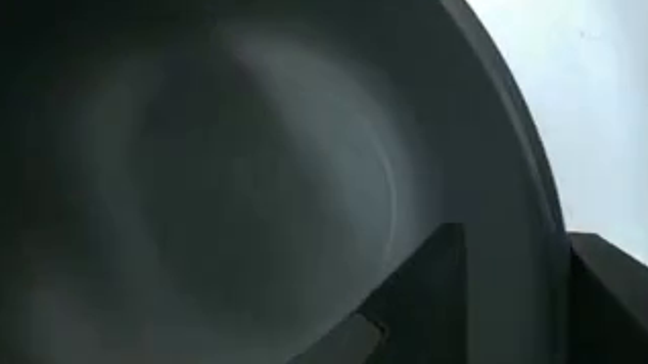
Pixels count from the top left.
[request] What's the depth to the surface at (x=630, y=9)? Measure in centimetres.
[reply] ~14.6 centimetres.
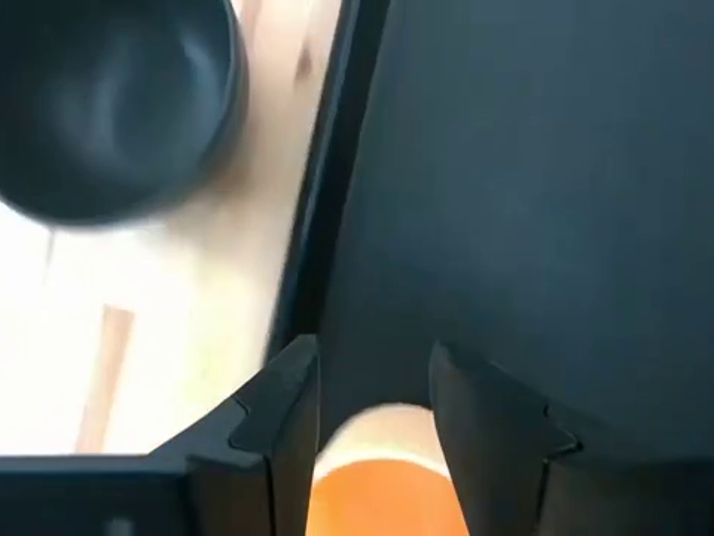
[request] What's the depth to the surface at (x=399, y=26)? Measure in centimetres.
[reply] ~26.9 centimetres.
